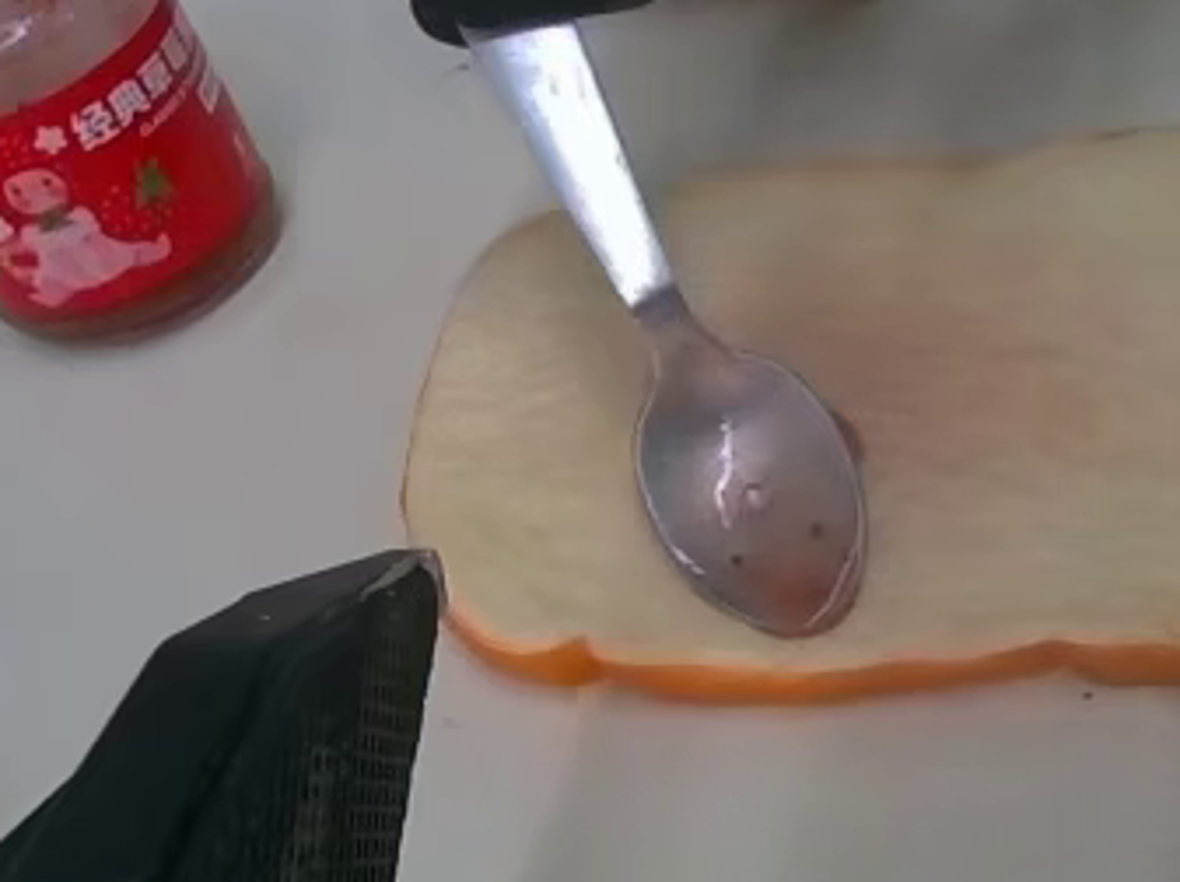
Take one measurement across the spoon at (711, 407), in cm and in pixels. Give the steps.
Physical size: about 9.1 cm
Edge pixels: (524, 32), (823, 629)
Size in pixels = sqrt((823 - 524)^2 + (629 - 32)^2) = 668 px
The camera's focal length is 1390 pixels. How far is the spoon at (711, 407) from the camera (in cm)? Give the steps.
Distance = focal length * physical size / size in pixels = 1390 * 9.1 / 668 = 18.9 cm
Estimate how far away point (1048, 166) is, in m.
0.239
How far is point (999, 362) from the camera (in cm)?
21.1
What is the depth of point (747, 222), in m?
0.239
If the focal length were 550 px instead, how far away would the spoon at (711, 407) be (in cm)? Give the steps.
Distance = focal length * physical size / size in pixels = 550 * 9.1 / 668 = 7.5 cm
